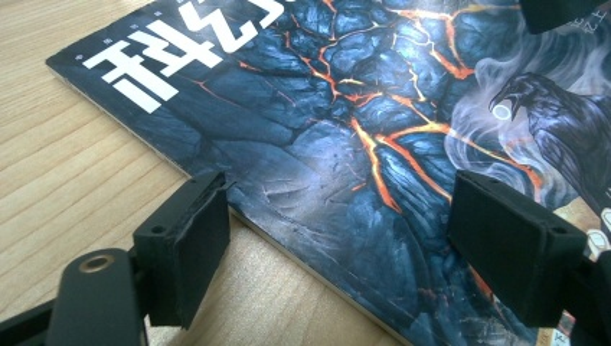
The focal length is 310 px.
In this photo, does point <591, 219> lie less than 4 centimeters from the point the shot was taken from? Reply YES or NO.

NO

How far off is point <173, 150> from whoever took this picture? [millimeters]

99 millimeters

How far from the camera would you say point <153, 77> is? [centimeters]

11.1 centimeters

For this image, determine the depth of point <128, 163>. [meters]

0.111 meters

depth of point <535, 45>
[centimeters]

14.5 centimeters

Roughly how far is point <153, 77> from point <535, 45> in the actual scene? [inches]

6.6 inches

